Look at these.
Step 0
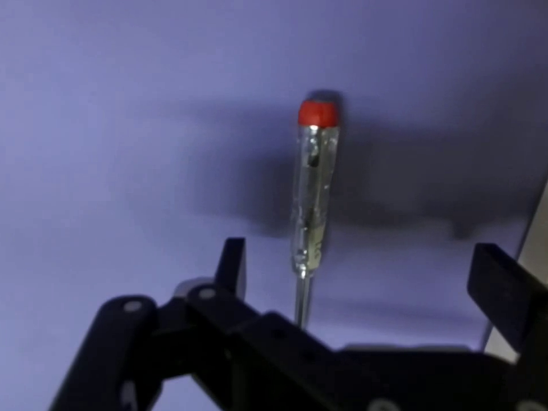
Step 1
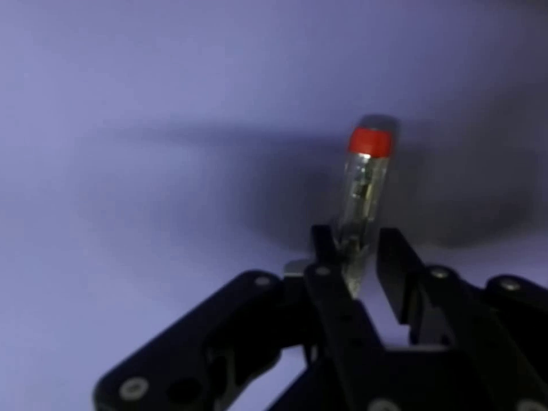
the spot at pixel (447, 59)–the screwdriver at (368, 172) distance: 0.05 metres
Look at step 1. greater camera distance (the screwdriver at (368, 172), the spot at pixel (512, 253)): The spot at pixel (512, 253)
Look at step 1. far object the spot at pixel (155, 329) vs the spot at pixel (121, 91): The spot at pixel (155, 329)
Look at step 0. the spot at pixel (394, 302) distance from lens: 0.20 metres
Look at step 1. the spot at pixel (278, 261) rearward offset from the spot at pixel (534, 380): 0.10 metres
